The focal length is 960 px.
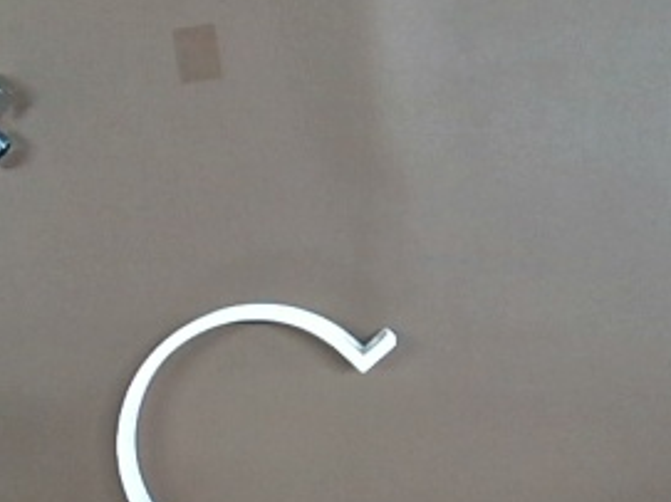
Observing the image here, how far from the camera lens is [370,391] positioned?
1.826ft

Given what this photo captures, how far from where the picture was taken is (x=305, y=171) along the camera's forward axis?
55.3 cm

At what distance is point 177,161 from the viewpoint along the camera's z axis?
548 millimetres

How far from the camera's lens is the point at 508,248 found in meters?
0.56

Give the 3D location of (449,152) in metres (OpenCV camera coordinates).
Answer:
(0.063, -0.054, 0.559)

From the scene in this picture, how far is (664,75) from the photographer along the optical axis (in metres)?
0.57

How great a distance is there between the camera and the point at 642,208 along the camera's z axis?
22.30 inches

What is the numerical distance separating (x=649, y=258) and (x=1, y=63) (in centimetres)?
38.3

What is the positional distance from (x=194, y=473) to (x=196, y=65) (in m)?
0.23

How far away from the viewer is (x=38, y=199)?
54.3 centimetres

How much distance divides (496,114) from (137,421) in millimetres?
269

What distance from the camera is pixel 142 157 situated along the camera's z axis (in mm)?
547

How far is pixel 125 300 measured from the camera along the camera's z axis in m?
0.55

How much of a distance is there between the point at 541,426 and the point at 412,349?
89mm

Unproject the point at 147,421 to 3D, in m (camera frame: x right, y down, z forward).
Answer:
(-0.110, 0.100, 0.548)

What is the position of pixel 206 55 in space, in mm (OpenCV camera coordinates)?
(-72, -107, 548)

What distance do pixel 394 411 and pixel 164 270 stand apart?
0.513 ft

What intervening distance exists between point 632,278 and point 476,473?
0.475 feet
